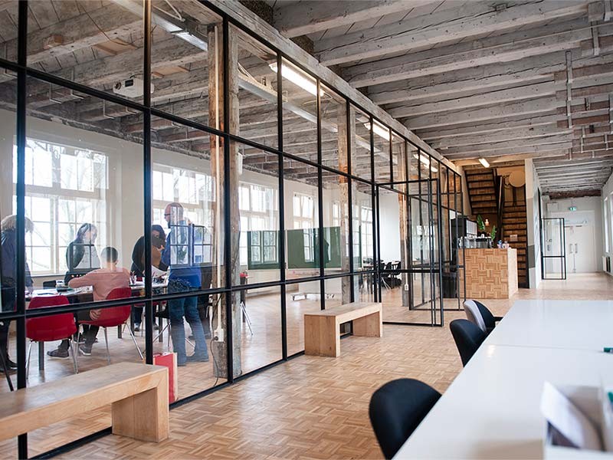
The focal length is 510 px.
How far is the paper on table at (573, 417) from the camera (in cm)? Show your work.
Edges: (574, 385), (574, 449)
True size ≈ 15.6 cm
Apparent size = 449 - 385 = 64 px
Distance = focal length × true size / apparent size = 510 × 15.6 / 64 = 124.3 cm
